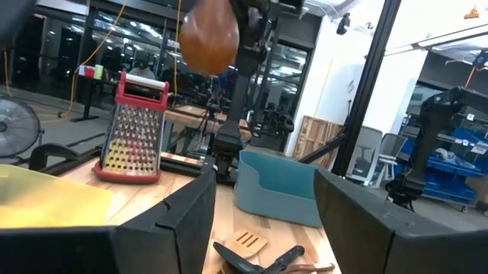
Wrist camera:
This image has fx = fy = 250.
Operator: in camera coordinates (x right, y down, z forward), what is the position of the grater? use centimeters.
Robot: -28.3, 6.1, 59.1
